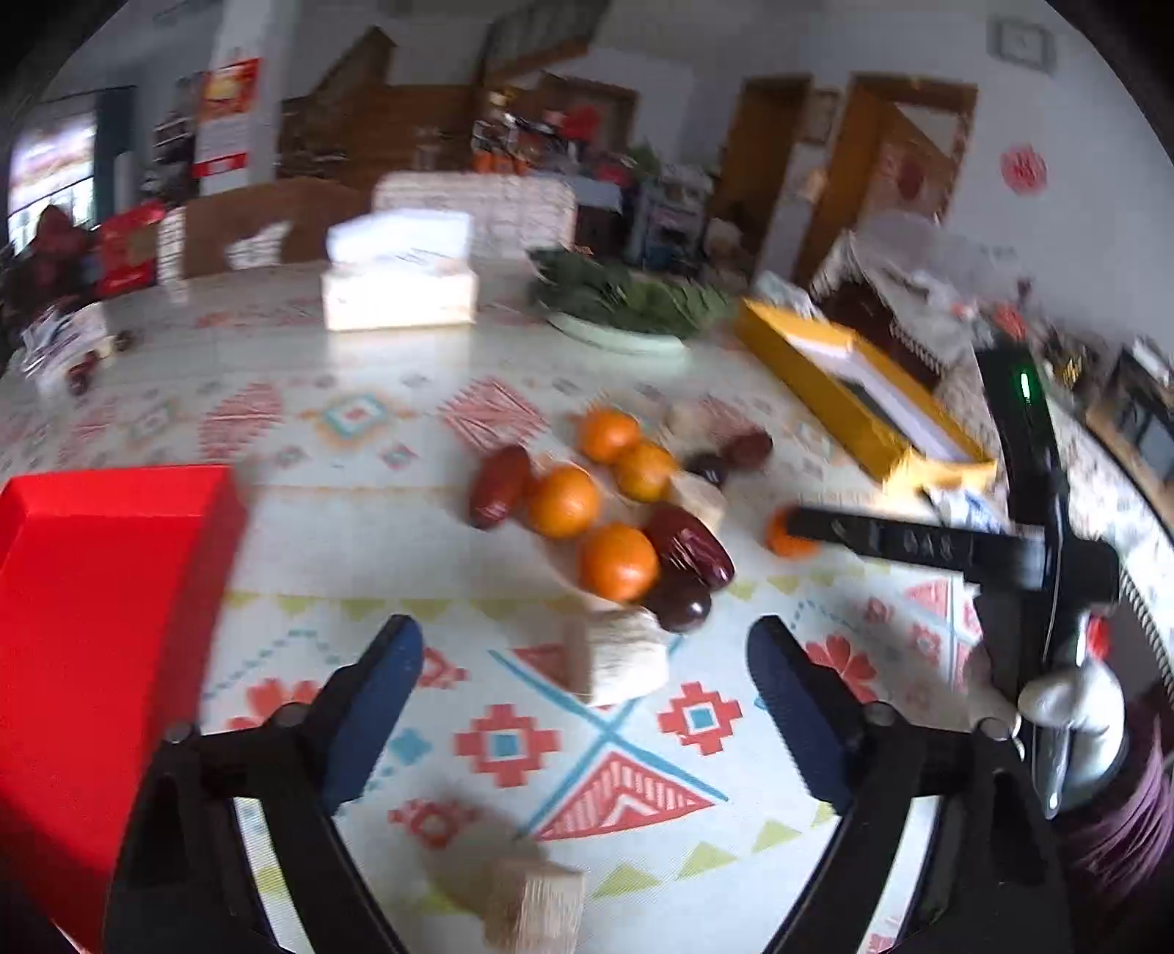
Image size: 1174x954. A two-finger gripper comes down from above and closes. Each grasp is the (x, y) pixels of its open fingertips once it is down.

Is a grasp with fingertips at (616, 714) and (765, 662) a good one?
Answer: No

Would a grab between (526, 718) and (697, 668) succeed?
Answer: Yes

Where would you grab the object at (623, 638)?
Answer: [[520, 688], [694, 662]]

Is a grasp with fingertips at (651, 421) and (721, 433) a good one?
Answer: Yes

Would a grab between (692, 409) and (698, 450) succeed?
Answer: Yes

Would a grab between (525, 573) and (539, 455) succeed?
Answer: Yes

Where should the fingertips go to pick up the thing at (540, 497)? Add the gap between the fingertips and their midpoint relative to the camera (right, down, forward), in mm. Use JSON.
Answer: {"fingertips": [[525, 556], [540, 465]], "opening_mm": 65, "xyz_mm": [-26, 6, 221]}

